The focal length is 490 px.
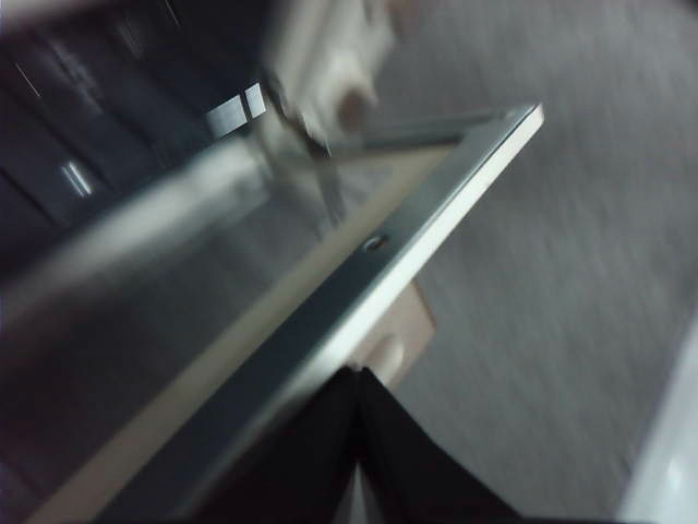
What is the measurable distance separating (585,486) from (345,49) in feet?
0.934

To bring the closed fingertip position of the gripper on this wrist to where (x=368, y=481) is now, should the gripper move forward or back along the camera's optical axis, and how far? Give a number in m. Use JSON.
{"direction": "back", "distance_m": 0.031}

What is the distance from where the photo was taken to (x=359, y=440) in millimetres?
107

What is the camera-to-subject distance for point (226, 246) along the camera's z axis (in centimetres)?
28.9

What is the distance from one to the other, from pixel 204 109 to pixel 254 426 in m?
0.258

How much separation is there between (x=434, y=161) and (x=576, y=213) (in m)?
0.283

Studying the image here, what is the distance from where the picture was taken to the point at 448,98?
1.352 ft

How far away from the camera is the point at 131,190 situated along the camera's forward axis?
281 millimetres

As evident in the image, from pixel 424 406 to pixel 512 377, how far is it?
66 millimetres

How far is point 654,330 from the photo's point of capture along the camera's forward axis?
1.231 feet

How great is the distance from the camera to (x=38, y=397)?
0.231 meters

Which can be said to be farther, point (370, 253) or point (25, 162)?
point (25, 162)

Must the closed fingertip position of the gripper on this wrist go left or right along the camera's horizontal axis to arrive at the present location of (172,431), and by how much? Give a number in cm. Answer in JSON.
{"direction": "left", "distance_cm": 3.8}

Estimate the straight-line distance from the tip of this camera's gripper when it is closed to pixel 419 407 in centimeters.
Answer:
18.0

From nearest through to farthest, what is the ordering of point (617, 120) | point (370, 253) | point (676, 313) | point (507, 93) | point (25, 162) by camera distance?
1. point (370, 253)
2. point (25, 162)
3. point (676, 313)
4. point (507, 93)
5. point (617, 120)

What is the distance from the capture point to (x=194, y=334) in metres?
0.265

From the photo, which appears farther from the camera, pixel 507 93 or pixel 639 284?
pixel 507 93

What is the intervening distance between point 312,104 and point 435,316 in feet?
0.507

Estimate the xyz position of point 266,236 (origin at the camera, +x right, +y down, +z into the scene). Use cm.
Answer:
(-5.5, -1.6, 30.0)

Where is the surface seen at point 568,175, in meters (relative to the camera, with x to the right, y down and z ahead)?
(0.178, -0.074, 0.419)

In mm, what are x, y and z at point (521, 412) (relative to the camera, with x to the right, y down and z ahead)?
(103, 94, 311)

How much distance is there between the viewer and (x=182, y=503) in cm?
8.3

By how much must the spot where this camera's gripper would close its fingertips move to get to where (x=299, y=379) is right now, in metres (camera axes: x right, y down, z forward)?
(-0.013, -0.006, -0.023)

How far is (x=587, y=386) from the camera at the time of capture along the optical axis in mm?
335

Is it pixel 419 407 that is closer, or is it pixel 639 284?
pixel 419 407

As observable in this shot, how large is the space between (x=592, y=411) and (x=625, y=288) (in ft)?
0.356

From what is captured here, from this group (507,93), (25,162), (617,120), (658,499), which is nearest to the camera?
(25,162)
